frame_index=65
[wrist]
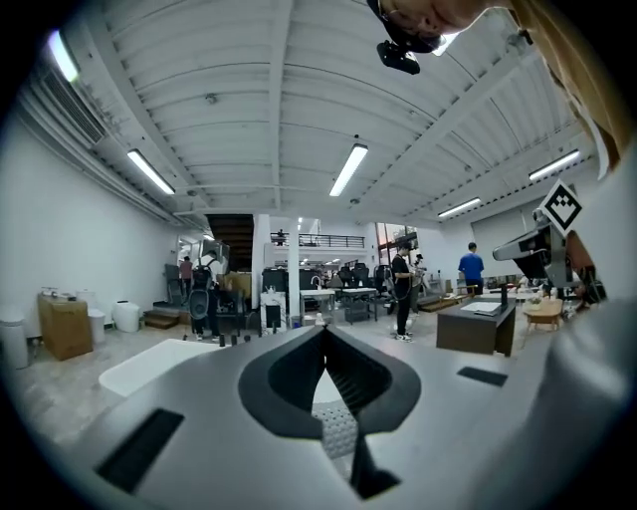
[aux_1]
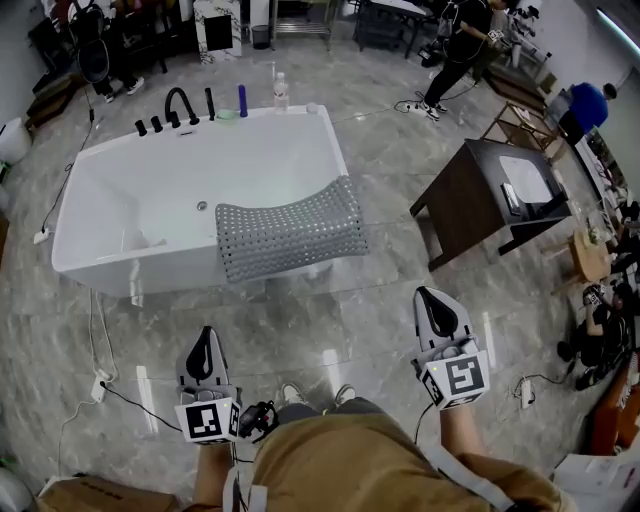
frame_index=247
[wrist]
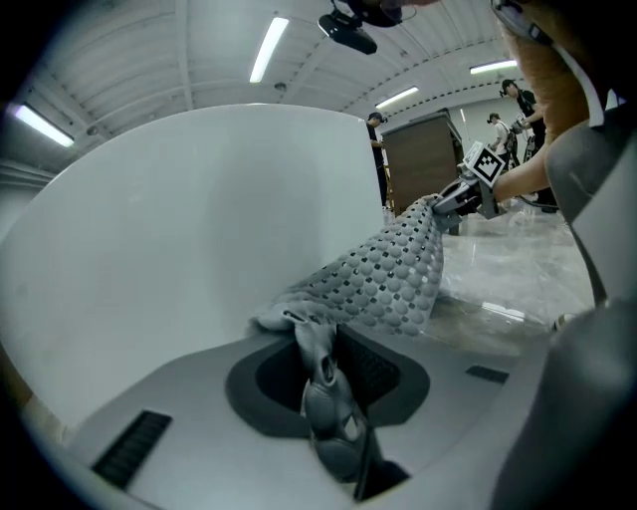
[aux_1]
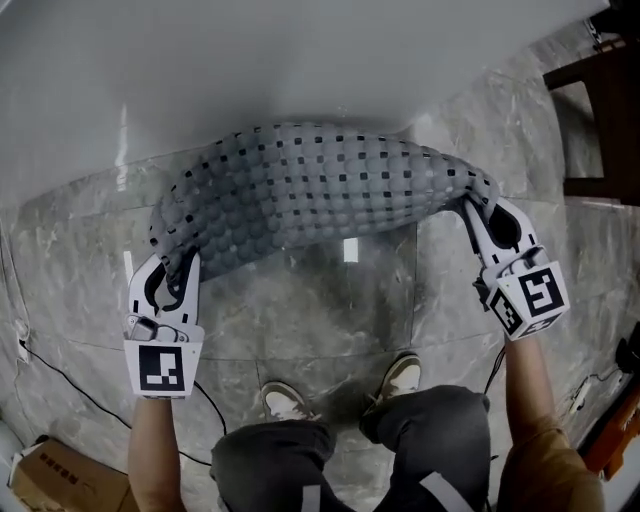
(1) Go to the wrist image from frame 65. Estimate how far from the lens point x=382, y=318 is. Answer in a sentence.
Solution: Measured from the camera, point x=382, y=318 is 3.4 metres away.
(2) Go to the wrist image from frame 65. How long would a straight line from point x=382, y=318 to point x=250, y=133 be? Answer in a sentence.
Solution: The 3D distance between point x=382, y=318 and point x=250, y=133 comes to 4.4 metres.
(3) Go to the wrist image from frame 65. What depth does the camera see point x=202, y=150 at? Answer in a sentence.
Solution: Point x=202, y=150 appears at a camera distance of 1.6 metres.
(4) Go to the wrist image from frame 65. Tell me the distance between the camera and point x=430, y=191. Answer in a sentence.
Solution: Point x=430, y=191 appears at a camera distance of 2.7 metres.
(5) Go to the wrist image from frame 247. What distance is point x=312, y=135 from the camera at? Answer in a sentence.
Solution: The z-distance from the camera to point x=312, y=135 is 0.3 metres.
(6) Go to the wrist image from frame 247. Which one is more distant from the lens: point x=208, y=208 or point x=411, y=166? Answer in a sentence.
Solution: Given point x=208, y=208 and point x=411, y=166, the farther one from the lens is point x=411, y=166.
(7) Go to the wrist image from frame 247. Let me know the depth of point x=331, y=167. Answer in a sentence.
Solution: Along the camera's viewing axis, point x=331, y=167 is 0.3 metres out.
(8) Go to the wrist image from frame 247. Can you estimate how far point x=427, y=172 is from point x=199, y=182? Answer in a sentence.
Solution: Taking depth into account, point x=199, y=182 and point x=427, y=172 are 1.1 metres apart.
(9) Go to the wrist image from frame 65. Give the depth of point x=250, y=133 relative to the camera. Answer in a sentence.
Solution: As far as I can tell, point x=250, y=133 is 1.5 metres from the camera.
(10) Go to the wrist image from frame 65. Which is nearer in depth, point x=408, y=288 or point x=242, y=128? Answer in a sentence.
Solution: Looking at point x=408, y=288 and point x=242, y=128, what sits nearer the lens is point x=242, y=128.
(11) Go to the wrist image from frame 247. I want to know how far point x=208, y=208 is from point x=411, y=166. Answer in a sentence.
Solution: In the real scene, point x=208, y=208 and point x=411, y=166 are separated by 1.1 metres, point to point.
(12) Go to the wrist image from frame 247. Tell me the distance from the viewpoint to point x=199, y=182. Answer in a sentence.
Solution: The camera sees point x=199, y=182 at a depth of 0.2 metres.
